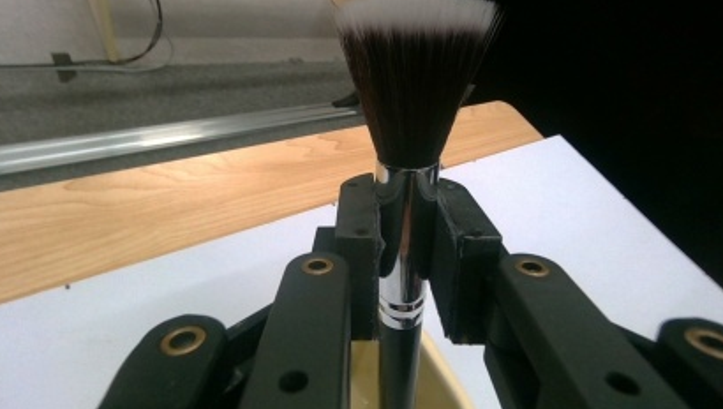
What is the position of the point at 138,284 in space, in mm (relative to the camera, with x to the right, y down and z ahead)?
(-150, 54, 257)

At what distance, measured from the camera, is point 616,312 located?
1.249ft

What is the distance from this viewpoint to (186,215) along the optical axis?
319 millimetres

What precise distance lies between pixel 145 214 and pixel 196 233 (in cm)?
4.3

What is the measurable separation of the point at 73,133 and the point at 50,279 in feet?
3.668

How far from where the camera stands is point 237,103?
141.8cm

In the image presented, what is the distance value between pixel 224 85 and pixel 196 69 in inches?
5.00

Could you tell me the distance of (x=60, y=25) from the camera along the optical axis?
1.198 m

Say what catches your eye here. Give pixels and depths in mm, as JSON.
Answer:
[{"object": "bristles", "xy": [417, 76], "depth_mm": 73}]

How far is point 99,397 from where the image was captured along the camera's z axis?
214 millimetres

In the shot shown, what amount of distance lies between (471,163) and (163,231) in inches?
13.14

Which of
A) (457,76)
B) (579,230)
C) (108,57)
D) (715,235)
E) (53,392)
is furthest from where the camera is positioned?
(108,57)

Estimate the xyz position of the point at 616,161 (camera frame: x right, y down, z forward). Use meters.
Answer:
(0.576, -0.098, 0.858)

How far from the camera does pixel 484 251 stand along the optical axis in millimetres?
74

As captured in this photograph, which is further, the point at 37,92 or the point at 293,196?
the point at 37,92

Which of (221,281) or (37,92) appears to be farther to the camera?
(37,92)

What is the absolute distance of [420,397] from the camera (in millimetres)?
179

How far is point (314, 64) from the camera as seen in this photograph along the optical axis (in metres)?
1.710
